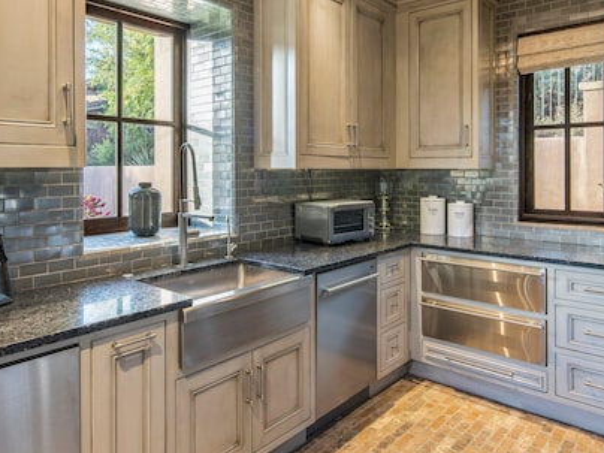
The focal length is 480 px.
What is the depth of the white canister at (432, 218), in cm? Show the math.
Edges: (432, 195), (432, 236)
Physical span ≈ 29.8 cm
Apparent span = 236 - 195 = 41 px
Distance from the camera = focal length × physical span / apparent span = 480 × 29.8 / 41 = 348.9 cm
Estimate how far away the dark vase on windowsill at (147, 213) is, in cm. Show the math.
Edges: (145, 182), (145, 237)
Physical span ≈ 29.8 cm
Apparent span = 237 - 182 = 55 px
Distance from the camera = focal length × physical span / apparent span = 480 × 29.8 / 55 = 260.1 cm
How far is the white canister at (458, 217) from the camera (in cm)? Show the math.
Edges: (460, 200), (460, 238)
Physical span ≈ 27.6 cm
Apparent span = 238 - 200 = 38 px
Distance from the camera = focal length × physical span / apparent span = 480 × 27.6 / 38 = 348.6 cm
